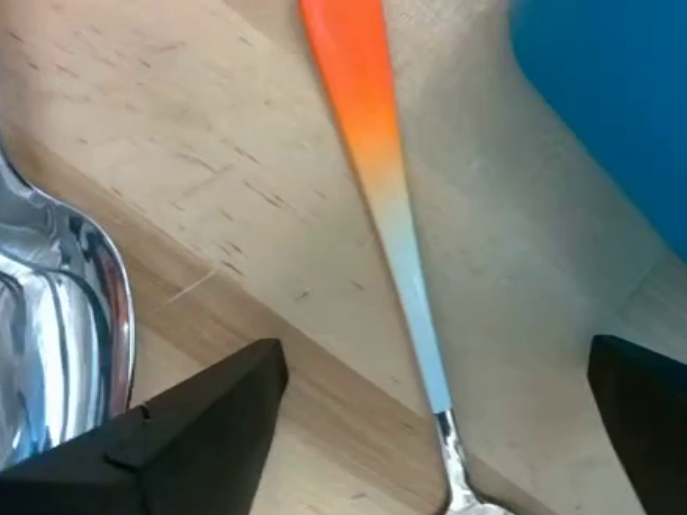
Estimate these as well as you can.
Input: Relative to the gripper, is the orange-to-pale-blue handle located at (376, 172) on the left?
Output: Yes.
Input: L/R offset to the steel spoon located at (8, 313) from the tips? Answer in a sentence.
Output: Relative to the jaws, the side-to-side position of the steel spoon located at (8, 313) is 0.077 m to the left.
